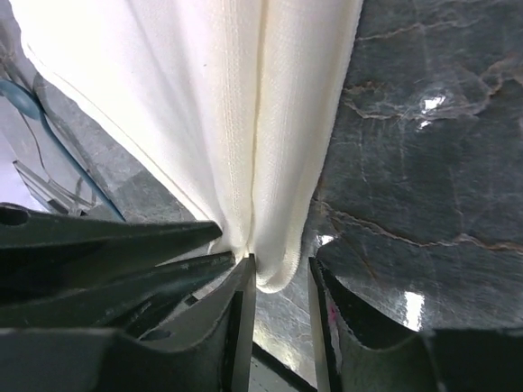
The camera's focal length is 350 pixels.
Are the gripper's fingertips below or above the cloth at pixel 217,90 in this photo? The gripper's fingertips appear below the cloth at pixel 217,90 in the photo.
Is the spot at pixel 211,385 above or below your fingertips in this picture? In the picture, the spot at pixel 211,385 is below the fingertips.
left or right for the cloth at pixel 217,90 Left for the cloth at pixel 217,90.
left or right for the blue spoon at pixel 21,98 Left for the blue spoon at pixel 21,98.
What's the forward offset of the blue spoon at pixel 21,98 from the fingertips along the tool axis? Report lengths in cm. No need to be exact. Something like 22 cm.
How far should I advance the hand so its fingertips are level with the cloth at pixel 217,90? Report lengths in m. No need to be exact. 0.04 m ahead.
